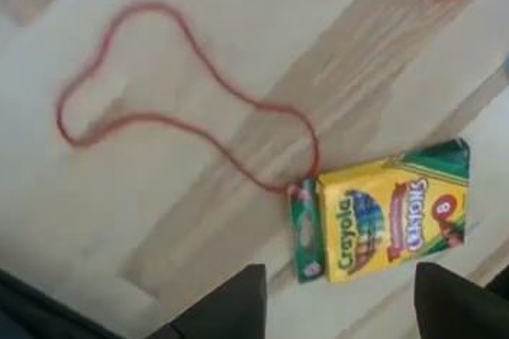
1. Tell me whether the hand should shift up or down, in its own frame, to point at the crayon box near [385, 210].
Down.
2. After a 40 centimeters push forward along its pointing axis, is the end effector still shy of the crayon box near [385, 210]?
No.
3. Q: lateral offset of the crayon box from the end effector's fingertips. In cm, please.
3.7 centimeters right.
